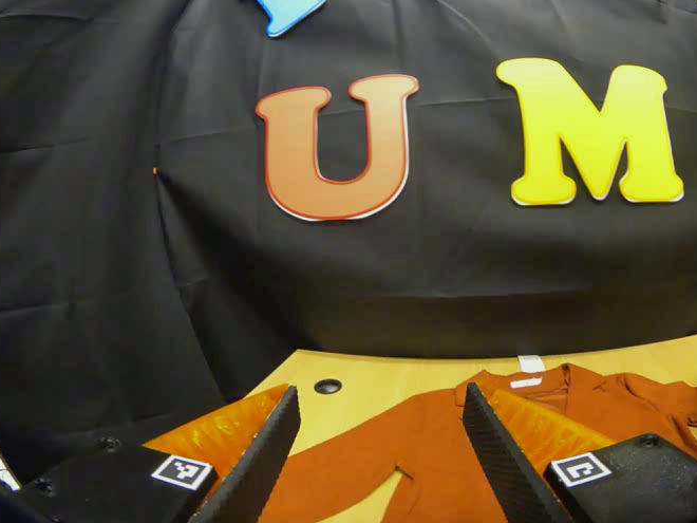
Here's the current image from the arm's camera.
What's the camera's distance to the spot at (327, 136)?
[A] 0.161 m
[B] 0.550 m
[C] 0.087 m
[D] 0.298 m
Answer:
B
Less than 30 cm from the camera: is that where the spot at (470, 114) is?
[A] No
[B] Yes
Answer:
A
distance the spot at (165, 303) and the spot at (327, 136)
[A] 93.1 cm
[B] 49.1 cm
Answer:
B
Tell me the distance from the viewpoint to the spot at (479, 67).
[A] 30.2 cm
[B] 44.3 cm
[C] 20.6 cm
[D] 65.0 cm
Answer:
B
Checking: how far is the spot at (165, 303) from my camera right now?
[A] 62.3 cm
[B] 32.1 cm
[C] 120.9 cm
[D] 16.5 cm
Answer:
A
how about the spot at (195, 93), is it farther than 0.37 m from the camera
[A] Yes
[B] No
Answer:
A
